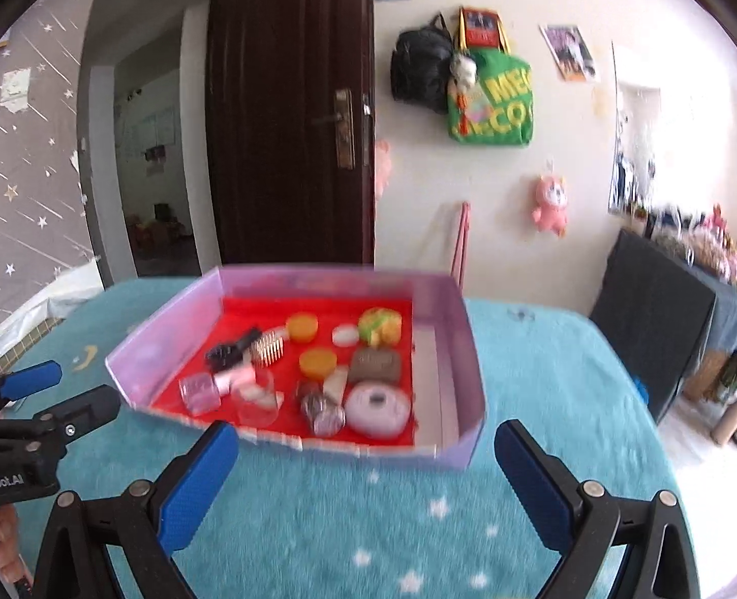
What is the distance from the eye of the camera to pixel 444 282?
0.363 m

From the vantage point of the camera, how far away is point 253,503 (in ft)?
0.570

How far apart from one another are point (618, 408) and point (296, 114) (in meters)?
1.131

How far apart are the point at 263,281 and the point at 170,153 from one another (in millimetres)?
4370

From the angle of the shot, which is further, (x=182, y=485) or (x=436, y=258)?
(x=436, y=258)

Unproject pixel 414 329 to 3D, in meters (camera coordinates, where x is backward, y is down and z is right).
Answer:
(-0.375, 0.036, 0.056)

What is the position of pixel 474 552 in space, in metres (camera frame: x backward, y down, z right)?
(-0.139, 0.156, 0.069)

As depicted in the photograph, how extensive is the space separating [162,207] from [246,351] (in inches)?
180.44

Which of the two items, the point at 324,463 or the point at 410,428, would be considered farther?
the point at 410,428

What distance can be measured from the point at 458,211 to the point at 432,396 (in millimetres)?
1094

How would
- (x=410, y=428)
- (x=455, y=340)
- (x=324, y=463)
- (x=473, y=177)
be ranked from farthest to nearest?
1. (x=473, y=177)
2. (x=455, y=340)
3. (x=410, y=428)
4. (x=324, y=463)

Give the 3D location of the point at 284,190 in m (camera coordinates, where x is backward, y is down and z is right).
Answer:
(-1.075, -0.405, -0.304)

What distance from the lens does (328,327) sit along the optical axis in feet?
1.225

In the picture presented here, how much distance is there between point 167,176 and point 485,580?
477.5cm

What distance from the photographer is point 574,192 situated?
1071mm

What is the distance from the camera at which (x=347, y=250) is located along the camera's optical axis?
3.515ft

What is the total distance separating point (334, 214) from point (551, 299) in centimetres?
105.1

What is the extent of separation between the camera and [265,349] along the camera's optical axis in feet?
1.006

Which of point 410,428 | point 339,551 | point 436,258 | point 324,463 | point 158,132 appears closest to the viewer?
point 339,551

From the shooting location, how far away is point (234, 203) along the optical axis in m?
1.231

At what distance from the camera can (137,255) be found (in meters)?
3.470

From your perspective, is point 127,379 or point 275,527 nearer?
point 275,527

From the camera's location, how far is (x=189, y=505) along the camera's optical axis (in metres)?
0.061
